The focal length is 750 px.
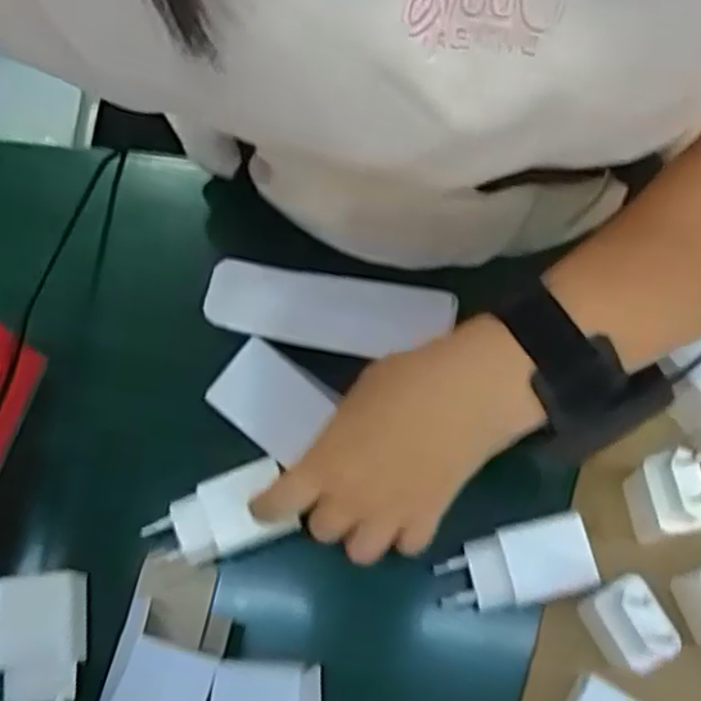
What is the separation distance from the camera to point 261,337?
0.412m

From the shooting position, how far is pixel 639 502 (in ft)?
1.272

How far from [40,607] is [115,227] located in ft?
0.768

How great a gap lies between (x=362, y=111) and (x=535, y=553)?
240 millimetres

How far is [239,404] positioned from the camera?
402mm

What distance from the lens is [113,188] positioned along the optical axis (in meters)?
0.488

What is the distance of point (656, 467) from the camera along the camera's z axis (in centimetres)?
35.8

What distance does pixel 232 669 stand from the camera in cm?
35.1

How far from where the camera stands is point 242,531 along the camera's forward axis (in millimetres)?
388

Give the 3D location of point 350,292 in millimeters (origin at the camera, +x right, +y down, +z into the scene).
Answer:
(1, -31, 416)

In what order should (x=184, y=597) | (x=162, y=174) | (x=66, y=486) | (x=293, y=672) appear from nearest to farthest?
1. (x=293, y=672)
2. (x=184, y=597)
3. (x=66, y=486)
4. (x=162, y=174)

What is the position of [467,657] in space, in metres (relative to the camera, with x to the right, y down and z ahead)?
(0.127, 0.335, 0.777)

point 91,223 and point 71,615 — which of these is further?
point 91,223

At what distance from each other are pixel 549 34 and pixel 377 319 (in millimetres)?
228

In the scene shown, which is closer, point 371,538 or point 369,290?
point 371,538

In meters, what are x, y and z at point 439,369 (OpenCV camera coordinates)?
(0.038, 0.009, 0.313)

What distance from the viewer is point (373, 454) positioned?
1.071 ft

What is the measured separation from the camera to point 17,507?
42.9 centimetres

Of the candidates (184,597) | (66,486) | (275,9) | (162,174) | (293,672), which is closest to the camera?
(275,9)

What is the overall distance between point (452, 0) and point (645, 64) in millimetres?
52

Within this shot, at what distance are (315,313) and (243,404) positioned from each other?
63mm

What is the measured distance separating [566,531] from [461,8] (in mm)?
261

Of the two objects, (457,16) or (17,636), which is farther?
(17,636)
